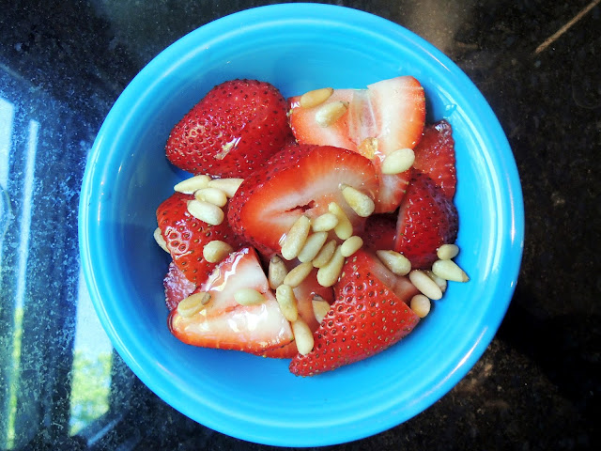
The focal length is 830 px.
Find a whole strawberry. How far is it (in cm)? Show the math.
Location: (230, 130)
Opposite edges: (169, 160), (285, 102)
Size in pixels = √((285 - 169)² + (160 - 102)²) = 130 px
Physical size ≈ 3.6 cm
Distance = focal length · physical size / size in pixels = 830 · 3.6 / 130 = 23.0 cm
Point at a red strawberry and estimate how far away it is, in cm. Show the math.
Location: (298, 193)
Opposite edges: (230, 223), (369, 161)
Size in pixels = √((369 - 230)² + (223 - 161)²) = 152 px
Physical size ≈ 4.0 cm
Distance = focal length · physical size / size in pixels = 830 · 4.0 / 152 = 21.8 cm
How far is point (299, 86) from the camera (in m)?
0.246
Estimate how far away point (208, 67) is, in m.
0.230
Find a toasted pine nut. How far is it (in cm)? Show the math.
Location: (296, 238)
Opposite edges: (285, 258), (306, 217)
Size in pixels = √((306 - 285)² + (258 - 217)²) = 46 px
Physical size ≈ 1.2 cm
Distance = focal length · physical size / size in pixels = 830 · 1.2 / 46 = 21.7 cm
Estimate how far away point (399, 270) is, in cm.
22.5
